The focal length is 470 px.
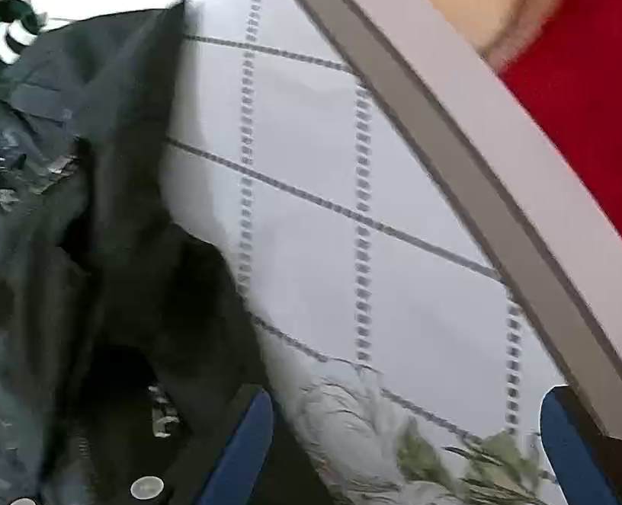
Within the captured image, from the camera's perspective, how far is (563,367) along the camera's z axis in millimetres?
108

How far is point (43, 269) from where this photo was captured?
0.172 meters

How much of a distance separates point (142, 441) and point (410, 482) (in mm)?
105

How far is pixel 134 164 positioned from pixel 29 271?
65 mm

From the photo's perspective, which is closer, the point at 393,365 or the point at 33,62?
the point at 393,365

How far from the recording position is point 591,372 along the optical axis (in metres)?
0.104

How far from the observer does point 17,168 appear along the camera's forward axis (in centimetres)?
23.9

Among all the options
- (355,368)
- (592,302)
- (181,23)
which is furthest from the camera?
(181,23)

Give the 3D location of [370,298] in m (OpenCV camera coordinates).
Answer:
(0.017, 0.013, 0.135)

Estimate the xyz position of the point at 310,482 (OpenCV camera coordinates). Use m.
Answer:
(-0.003, 0.078, 0.147)

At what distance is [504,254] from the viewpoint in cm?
11.8

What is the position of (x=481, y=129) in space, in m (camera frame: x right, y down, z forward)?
(0.047, -0.035, 0.122)

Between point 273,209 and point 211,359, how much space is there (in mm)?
57

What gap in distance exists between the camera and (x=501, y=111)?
120 millimetres

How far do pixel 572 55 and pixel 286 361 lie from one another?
0.133m

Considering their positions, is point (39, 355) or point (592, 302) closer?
point (592, 302)

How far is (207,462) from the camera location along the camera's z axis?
0.263 ft

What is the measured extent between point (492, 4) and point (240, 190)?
0.341 feet

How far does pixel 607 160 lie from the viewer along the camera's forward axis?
4.44 inches

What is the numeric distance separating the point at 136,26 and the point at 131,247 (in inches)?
4.13

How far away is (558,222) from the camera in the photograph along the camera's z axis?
11.1cm

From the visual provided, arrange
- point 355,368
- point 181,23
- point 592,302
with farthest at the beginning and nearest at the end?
point 181,23, point 355,368, point 592,302

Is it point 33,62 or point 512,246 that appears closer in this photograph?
point 512,246
